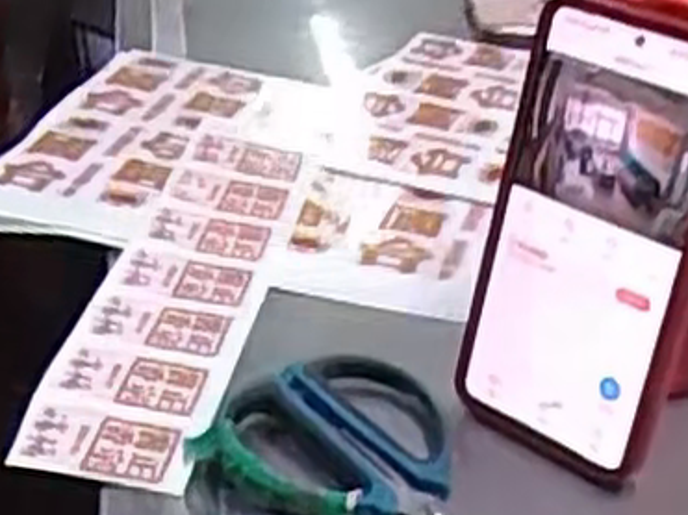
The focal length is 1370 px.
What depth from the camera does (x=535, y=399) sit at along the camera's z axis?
529mm

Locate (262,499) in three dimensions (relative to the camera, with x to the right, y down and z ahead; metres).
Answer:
(-0.030, 0.089, 0.506)

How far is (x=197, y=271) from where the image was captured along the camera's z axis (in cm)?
63.6

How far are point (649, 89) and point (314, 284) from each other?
20.7 cm

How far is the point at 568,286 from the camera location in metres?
0.52

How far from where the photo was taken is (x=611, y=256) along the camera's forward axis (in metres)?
0.50

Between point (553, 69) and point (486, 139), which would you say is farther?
point (486, 139)

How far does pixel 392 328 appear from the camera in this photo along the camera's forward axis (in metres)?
0.61

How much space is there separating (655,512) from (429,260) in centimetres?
18.6

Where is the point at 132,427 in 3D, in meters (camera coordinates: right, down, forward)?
(-0.082, 0.066, 0.531)

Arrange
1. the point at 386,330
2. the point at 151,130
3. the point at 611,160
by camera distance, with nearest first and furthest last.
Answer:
the point at 611,160, the point at 386,330, the point at 151,130

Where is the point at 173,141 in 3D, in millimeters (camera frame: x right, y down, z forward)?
(-93, -63, 742)

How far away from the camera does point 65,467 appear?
1.690 ft

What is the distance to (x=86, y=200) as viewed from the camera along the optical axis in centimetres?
67.8

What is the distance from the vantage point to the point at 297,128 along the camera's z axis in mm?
769

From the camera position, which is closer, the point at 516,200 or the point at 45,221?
the point at 516,200

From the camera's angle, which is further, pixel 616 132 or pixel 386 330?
pixel 386 330

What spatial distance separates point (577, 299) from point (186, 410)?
15.8cm

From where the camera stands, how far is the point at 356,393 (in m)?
0.56

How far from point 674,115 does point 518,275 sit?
8.8 cm

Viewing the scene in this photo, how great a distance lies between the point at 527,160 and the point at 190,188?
0.23 metres

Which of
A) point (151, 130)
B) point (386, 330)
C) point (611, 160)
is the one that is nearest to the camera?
point (611, 160)
